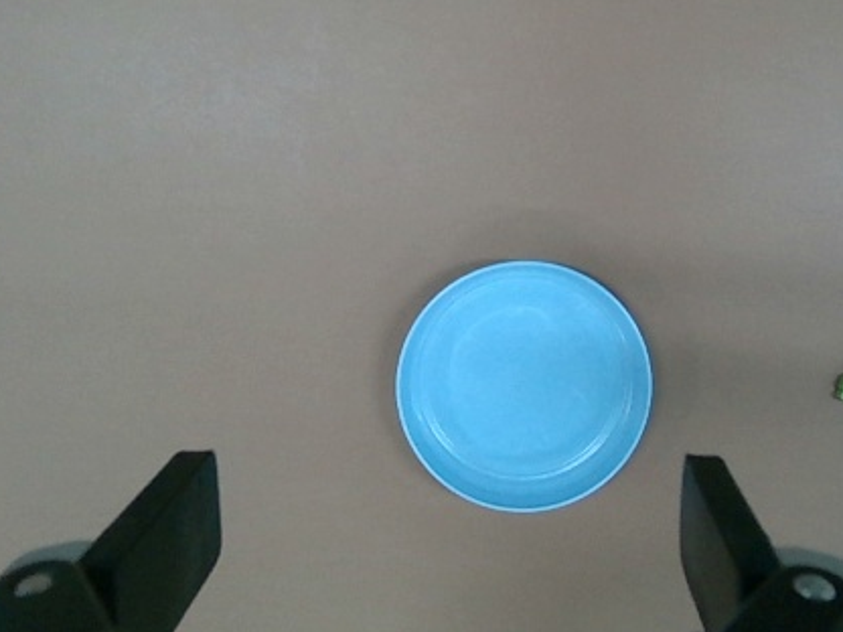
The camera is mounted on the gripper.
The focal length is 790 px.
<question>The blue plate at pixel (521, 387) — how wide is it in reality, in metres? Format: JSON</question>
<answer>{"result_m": 0.201}</answer>
